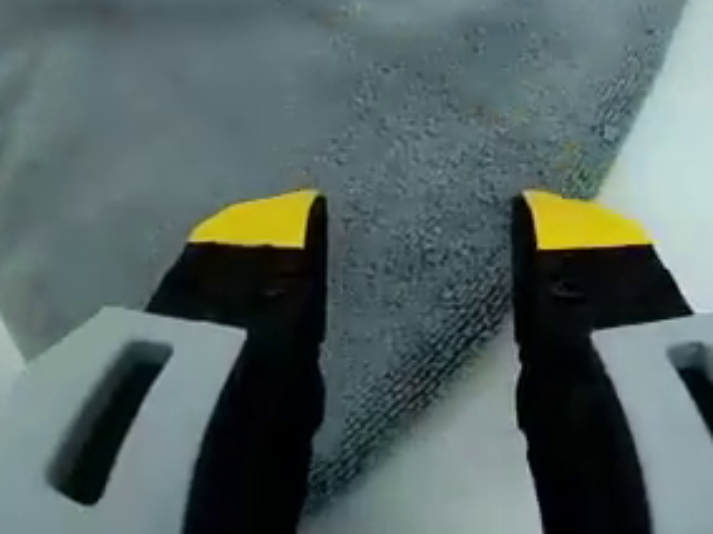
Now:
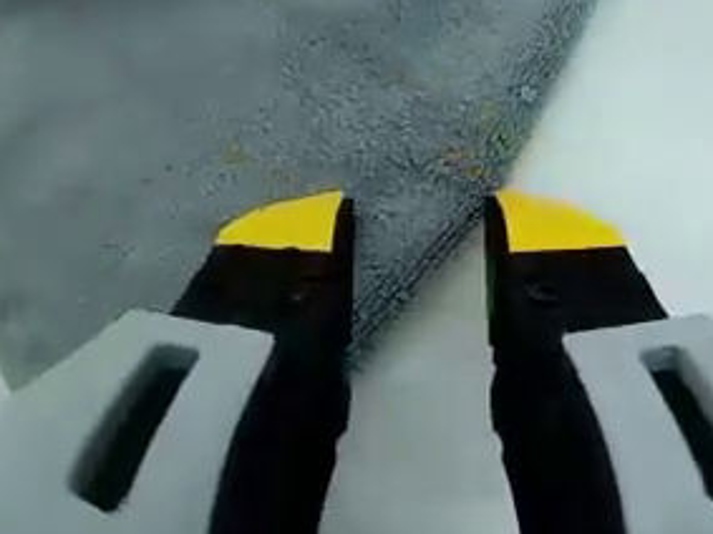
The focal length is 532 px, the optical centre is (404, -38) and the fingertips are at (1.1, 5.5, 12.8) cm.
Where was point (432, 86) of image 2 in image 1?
[512, 122]
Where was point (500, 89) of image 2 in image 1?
[583, 128]
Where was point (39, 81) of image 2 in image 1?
[87, 100]
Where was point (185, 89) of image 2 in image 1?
[248, 118]
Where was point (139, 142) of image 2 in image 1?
[196, 167]
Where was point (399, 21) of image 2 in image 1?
[476, 52]
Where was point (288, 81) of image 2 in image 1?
[361, 111]
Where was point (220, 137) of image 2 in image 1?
[287, 167]
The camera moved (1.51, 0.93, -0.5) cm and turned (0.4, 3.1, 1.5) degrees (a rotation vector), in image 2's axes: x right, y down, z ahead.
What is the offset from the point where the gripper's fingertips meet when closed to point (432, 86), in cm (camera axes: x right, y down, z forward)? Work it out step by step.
Same point in image 1: (512, 122)
Lens distortion: too large to triangulate
Depth ≈ 14.7 cm
Right of the camera = (x − centre x) × depth / focal length = (432 − 404) × 14.7 / 532 = 0.8 cm
Down from the camera = (y − centre y) × depth / focal length = (86 − (-38)) × 14.7 / 532 = 3.4 cm
From the fingertips = (right, down, depth) − fingertips = (0.8, 3.4, 14.7) − (1.1, 5.5, 12.8) = (-0.3, -2.1, 1.9) cm
Between the fingers? no
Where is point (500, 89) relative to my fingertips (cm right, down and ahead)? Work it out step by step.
Same point in image 1: (583, 128)
Lens distortion: too large to triangulate
Depth ≈ 14.5 cm
Right of the camera ≈ 2.7 cm
Down from the camera ≈ 3.6 cm
From the fingertips = (right, down, depth) − fingertips = (2.7, 3.6, 14.5) − (1.1, 5.5, 12.8) = (1.6, -1.9, 1.7) cm
Between the fingers? no
